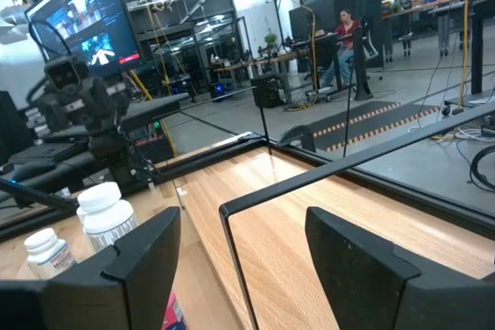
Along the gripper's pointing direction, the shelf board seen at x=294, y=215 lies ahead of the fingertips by 24 centimeters.
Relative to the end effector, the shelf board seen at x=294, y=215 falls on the right.
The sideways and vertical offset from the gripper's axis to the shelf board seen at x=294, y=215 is 9 centimeters to the right and 14 centimeters down.
